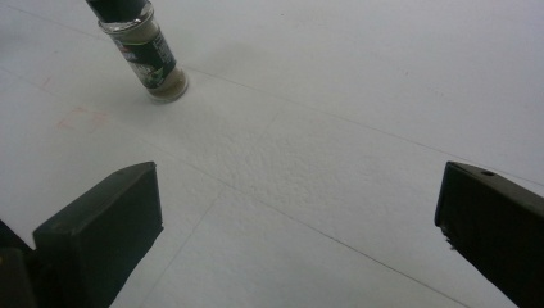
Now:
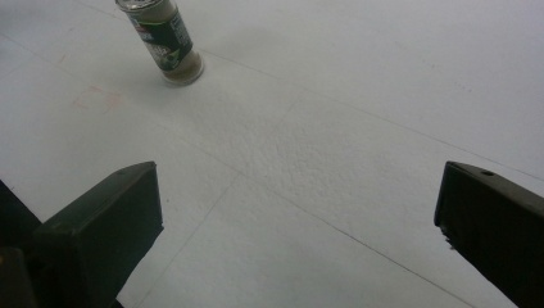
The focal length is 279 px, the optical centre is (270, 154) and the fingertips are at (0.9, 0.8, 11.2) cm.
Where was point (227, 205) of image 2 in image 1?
[215, 217]
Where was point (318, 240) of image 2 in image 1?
[305, 246]
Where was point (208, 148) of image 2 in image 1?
[194, 161]
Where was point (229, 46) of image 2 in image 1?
[212, 62]
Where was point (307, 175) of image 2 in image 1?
[292, 183]
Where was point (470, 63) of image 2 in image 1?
[441, 69]
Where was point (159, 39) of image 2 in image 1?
[143, 58]
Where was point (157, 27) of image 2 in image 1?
[140, 47]
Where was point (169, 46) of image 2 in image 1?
[153, 65]
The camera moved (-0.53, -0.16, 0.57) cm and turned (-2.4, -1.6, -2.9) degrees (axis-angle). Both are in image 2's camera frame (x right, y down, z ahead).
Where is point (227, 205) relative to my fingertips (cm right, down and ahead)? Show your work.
Same point in image 1: (215, 217)
Lens distortion: small
Corrected for the turn = (215, 217) rotated by (2.4, 1.6, 2.9) degrees = (221, 202)
Shift in x = 221 - 227 = -6 px, too small to triangulate
Depth ≈ 19.0 cm
Right of the camera = (x - centre x) · depth / focal length = (227 - 270) · 19.0 / 279 = -2.9 cm
Down from the camera = (y - centre y) · depth / focal length = (205 - 154) · 19.0 / 279 = 3.5 cm
From the fingertips = (right, down, depth) - fingertips = (-2.9, 3.5, 19.0) - (0.9, 0.8, 11.2) = (-3.8, 2.7, 7.8) cm
Between the fingers? no
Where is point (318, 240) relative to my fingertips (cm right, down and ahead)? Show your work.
Same point in image 1: (305, 246)
Lens distortion: small
Corrected for the turn = (305, 246) rotated by (2.4, 1.6, 2.9) degrees = (308, 235)
Shift in x = 308 - 318 = -10 px
Pixels from centre = 308 - 270 = 38 px
Depth = (focal length · move right - pixels from centre · move ahead) / shift = (279 · (-0.53) - 38 · 0.57) / (-10) = (-147.87 - 21.66) / (-10) = -169.53 / (-10) = 17.0 cm
Right of the camera = (x - centre x) · depth / focal length = (318 - 270) · 17.0 / 279 = 2.9 cm
Down from the camera = (y - centre y) · depth / focal length = (240 - 154) · 17.0 / 279 = 5.2 cm
From the fingertips = (right, down, depth) - fingertips = (2.9, 5.2, 17.0) - (0.9, 0.8, 11.2) = (2.0, 4.4, 5.8) cm
Between the fingers? no
